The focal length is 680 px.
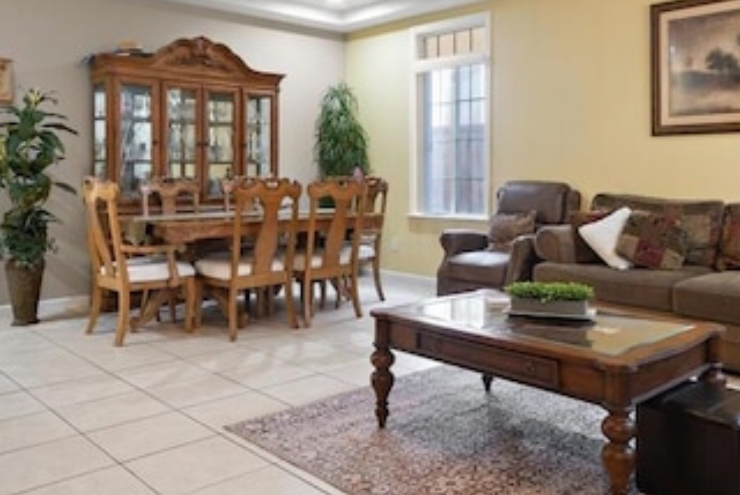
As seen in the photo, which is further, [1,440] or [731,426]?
[1,440]

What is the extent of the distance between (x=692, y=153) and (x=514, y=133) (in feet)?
5.15

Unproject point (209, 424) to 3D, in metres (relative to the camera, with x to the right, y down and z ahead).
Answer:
(-0.69, 0.76, 3.12)

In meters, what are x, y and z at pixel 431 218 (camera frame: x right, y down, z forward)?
(0.62, -0.30, 6.58)

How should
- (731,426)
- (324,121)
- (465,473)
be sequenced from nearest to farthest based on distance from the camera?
(731,426) < (465,473) < (324,121)

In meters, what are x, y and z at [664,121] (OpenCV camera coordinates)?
(2.12, -0.91, 4.65)

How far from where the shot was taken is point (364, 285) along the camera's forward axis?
6678mm

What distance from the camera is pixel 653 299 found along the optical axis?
3828 millimetres

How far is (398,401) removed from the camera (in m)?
3.32

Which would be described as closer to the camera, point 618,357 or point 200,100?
point 618,357

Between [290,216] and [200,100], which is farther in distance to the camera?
[200,100]

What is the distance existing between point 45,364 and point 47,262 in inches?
67.7

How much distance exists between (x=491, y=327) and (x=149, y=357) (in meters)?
2.42

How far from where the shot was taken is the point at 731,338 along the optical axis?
3.51 meters

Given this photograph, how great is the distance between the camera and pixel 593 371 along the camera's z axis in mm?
2176

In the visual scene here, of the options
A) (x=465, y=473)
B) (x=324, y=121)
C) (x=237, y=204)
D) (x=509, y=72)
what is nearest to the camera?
(x=465, y=473)

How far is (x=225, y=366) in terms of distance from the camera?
158 inches

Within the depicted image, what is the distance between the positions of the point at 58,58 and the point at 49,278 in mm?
1741

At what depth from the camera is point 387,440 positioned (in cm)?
286

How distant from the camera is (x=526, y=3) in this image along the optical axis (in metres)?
5.50

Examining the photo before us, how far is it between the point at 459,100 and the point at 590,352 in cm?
444

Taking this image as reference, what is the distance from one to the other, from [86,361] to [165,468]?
173cm

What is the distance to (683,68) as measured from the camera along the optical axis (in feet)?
14.8
